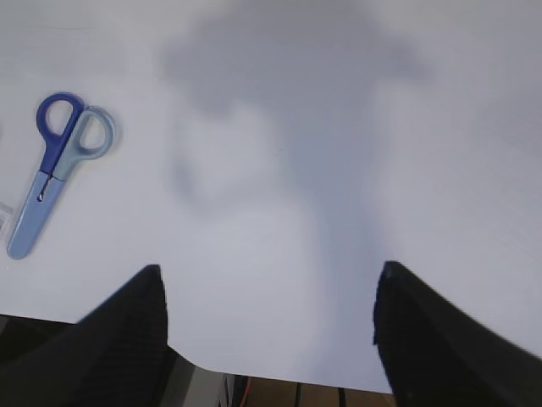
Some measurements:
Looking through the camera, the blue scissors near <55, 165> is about 11.2 in away.
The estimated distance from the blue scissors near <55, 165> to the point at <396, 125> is 9.3 in.
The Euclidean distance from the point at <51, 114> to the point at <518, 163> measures 13.0 in.
